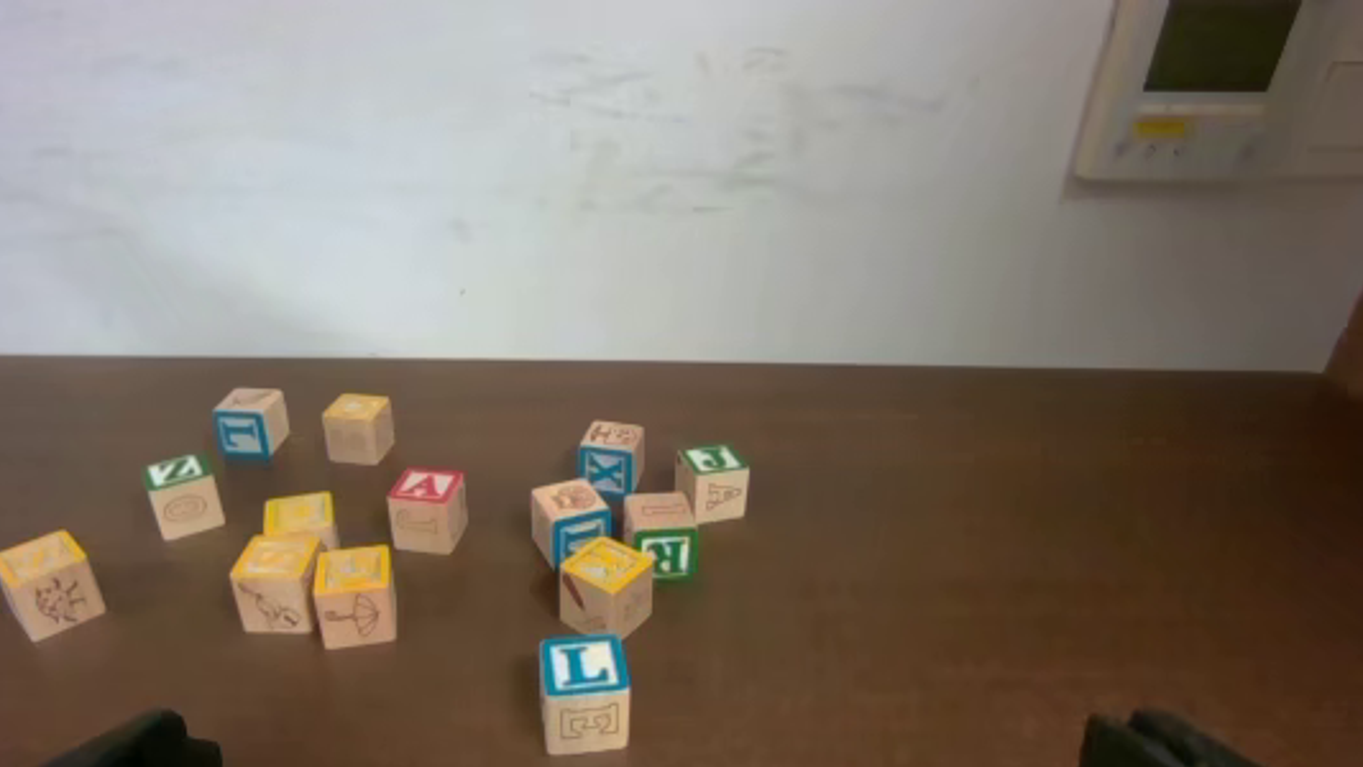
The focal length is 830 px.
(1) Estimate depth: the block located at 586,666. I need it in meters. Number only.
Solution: 0.304
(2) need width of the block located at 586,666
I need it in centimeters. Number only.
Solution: 3.1
